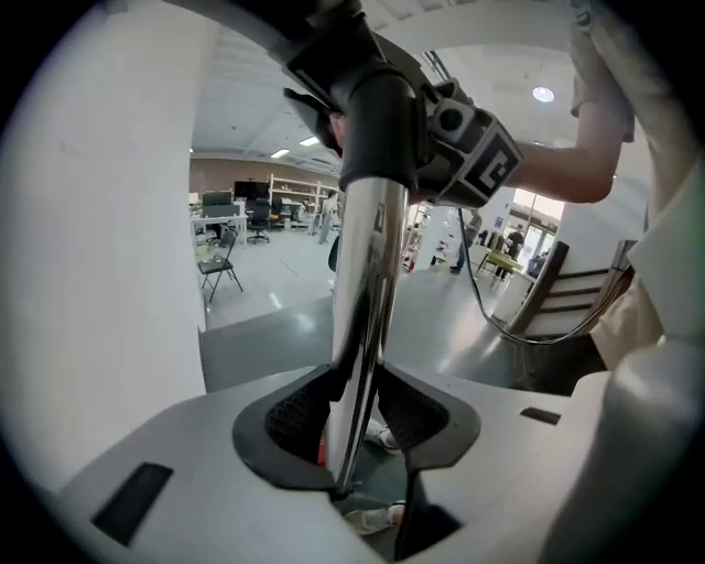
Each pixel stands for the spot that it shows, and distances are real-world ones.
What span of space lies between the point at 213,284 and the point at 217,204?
190.7 centimetres

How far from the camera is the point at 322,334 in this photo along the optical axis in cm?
143.4

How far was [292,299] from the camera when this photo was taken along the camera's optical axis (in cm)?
217.6

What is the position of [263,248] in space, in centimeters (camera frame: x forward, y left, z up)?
(357.2, 206.5, 83.6)

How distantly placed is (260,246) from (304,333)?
10.483 feet

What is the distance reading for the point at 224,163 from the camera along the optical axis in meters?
3.594

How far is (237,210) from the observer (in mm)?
3001

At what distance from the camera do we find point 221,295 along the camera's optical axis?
1.871 metres

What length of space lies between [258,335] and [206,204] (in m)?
3.205

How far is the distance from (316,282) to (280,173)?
439.1cm

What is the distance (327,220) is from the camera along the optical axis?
14.848ft

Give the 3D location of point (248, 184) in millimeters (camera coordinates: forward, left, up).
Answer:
(4209, 3219, 3094)

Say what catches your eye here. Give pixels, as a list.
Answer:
- chrome wand (365, 275)
- cable (485, 315)

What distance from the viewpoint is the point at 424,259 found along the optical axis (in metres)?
3.680

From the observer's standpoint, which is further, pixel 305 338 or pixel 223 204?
pixel 223 204

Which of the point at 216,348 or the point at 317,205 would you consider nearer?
the point at 216,348

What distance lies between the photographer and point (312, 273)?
2936 mm

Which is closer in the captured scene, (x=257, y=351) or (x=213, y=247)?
(x=257, y=351)
